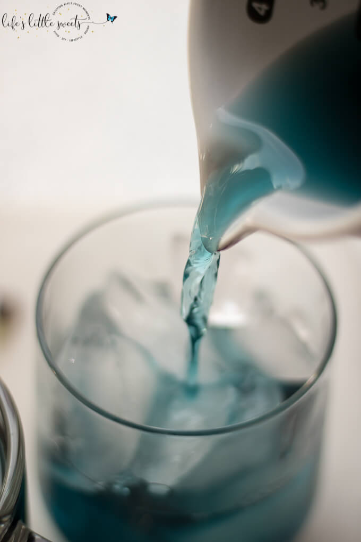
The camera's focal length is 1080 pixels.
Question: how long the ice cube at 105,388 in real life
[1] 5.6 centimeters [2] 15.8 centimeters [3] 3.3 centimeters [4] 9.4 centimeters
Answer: [1] 5.6 centimeters

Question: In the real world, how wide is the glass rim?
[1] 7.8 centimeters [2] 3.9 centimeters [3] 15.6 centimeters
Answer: [1] 7.8 centimeters

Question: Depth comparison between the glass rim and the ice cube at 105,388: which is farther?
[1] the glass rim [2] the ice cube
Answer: [2] the ice cube

